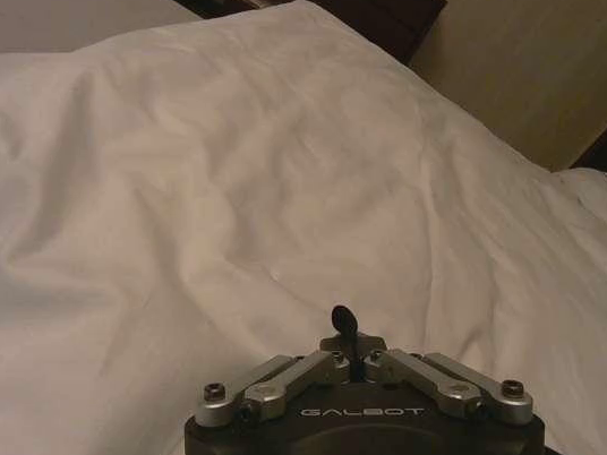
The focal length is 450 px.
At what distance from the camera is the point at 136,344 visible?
191 millimetres

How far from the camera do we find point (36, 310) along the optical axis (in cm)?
19.5

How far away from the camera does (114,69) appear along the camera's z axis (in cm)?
39.1

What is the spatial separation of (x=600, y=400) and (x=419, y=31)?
2.572m

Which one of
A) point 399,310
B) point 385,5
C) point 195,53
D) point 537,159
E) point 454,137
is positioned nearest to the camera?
point 399,310

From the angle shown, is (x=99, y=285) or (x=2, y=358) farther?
(x=99, y=285)

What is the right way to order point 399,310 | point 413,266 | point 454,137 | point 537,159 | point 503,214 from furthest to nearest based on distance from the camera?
point 537,159
point 454,137
point 503,214
point 413,266
point 399,310

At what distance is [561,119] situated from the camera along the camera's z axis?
10.259 feet

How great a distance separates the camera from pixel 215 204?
31.5cm

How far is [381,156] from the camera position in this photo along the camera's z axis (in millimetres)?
588

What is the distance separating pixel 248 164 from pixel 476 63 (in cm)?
313.5

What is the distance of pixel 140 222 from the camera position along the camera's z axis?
269mm

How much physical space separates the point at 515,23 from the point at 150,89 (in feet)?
10.407

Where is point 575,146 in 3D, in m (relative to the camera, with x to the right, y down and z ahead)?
(2.003, -0.596, 3.198)

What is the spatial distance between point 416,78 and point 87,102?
3.675 ft

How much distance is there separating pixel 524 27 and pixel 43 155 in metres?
3.342

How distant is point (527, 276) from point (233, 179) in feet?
1.231

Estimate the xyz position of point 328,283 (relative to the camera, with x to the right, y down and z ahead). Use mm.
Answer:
(18, 40, 312)

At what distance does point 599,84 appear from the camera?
298.2 centimetres

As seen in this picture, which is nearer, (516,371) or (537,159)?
(516,371)

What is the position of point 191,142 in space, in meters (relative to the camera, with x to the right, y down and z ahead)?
(-0.088, -0.068, 0.363)

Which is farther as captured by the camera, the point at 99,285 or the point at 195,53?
the point at 195,53

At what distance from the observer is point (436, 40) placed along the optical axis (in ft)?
9.919
